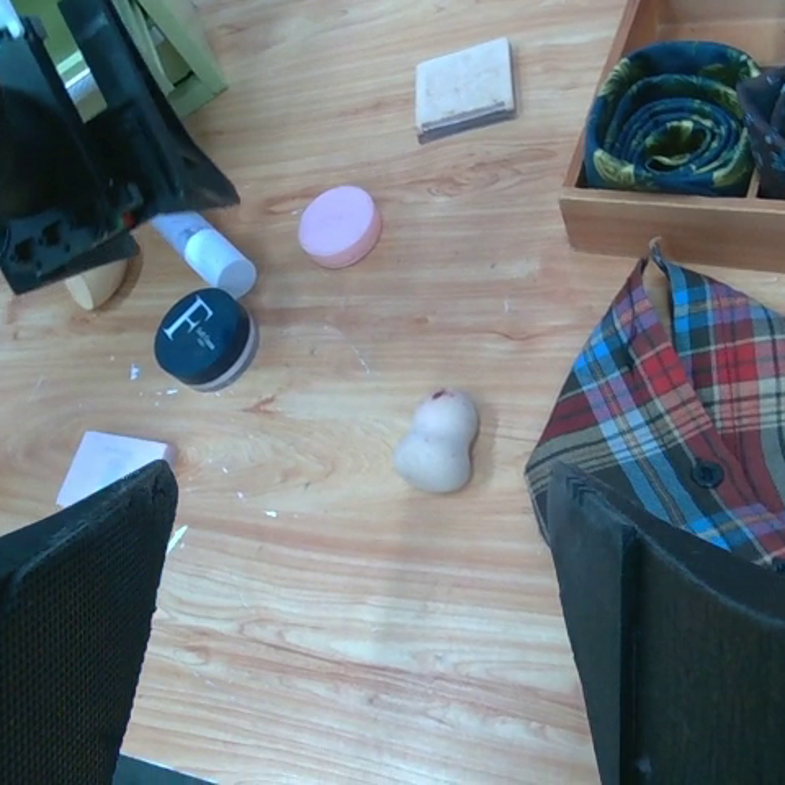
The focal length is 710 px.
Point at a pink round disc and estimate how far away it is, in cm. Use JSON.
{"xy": [342, 221], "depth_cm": 45.0}
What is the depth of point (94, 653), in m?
0.107
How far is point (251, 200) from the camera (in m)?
0.519
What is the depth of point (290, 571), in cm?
37.9
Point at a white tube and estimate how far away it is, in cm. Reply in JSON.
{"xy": [221, 265], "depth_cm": 45.7}
